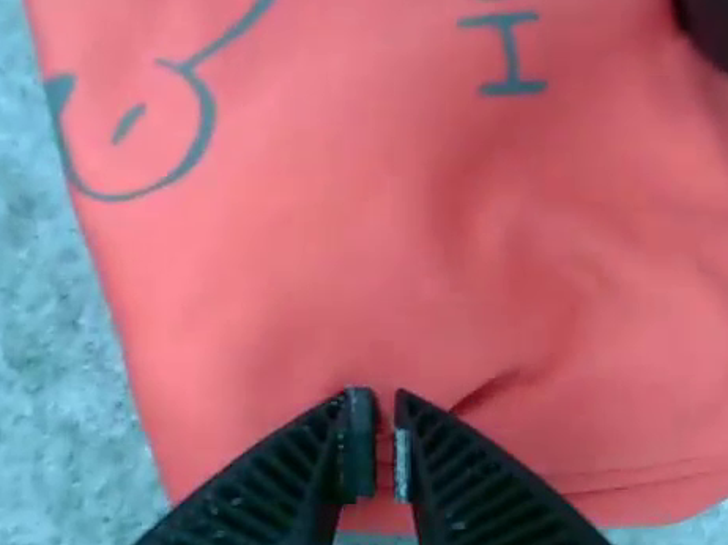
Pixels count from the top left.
Of pixel x=293, y=7 and pixel x=454, y=506, the more remote from the camera is pixel x=293, y=7.
Of pixel x=580, y=85 and pixel x=59, y=32, the more remote from the camera is pixel x=580, y=85.
In the real scene, pixel x=454, y=506 and pixel x=293, y=7 are separated by 10.8 cm, point to point.
In this image, pixel x=586, y=128 is behind pixel x=159, y=325 by roughly 2.5 cm.
The distance from the camera to pixel x=607, y=178 is 16.6 cm.
The estimated distance from pixel x=607, y=178 to pixel x=159, y=325 is 10.4 cm.
